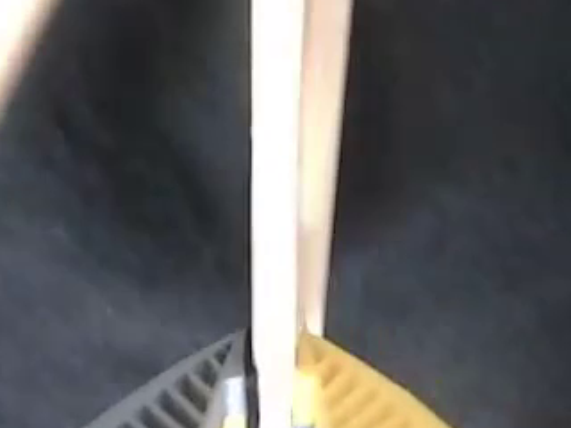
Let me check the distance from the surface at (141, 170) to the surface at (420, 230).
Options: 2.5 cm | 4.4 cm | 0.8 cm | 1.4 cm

4.4 cm

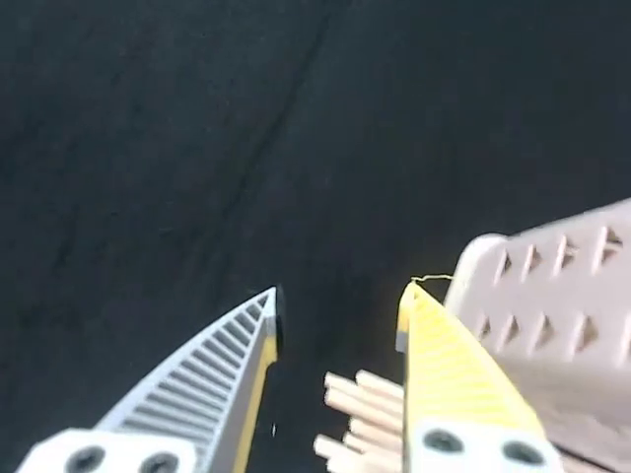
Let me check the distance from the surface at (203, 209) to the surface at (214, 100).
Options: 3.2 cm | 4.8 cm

4.8 cm

